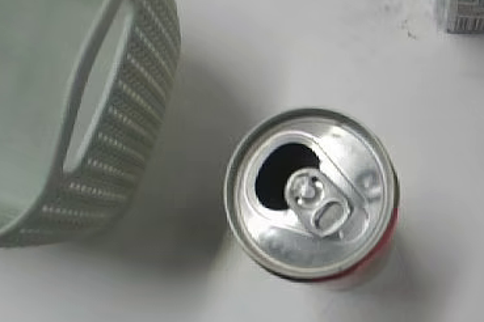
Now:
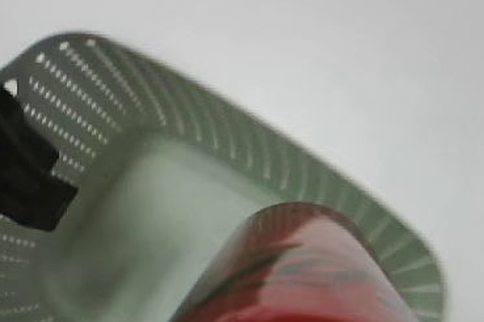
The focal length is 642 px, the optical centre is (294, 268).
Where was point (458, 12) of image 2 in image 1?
out of view
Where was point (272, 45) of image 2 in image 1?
out of view
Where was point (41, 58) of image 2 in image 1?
out of view
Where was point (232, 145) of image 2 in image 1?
out of view
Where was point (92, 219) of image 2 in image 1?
out of view
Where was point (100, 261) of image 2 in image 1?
out of view
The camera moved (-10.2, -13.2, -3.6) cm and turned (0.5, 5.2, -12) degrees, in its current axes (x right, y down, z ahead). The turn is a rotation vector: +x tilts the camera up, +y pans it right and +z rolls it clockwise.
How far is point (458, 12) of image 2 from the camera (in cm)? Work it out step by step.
Same point in image 1: out of view, so can't triangulate
Depth ≈ 39.1 cm
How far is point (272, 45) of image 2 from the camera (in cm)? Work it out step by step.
Same point in image 1: out of view, so can't triangulate
Depth ≈ 39.3 cm
